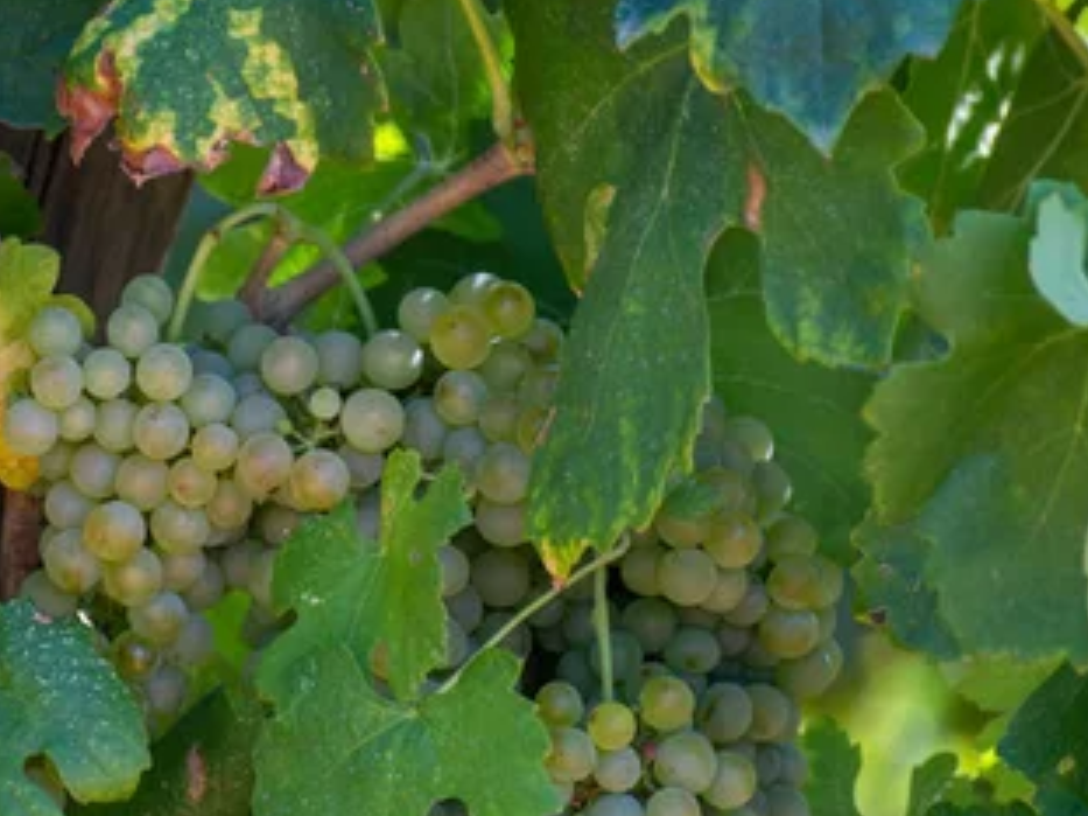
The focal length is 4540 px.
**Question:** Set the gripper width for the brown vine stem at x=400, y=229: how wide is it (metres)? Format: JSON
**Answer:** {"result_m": 0.007}

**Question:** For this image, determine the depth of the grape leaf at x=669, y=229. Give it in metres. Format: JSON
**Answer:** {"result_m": 1.020}

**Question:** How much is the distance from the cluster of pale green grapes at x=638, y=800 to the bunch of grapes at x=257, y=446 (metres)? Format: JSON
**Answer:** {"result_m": 0.124}

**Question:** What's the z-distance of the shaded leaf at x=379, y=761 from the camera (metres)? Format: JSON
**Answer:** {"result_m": 1.030}

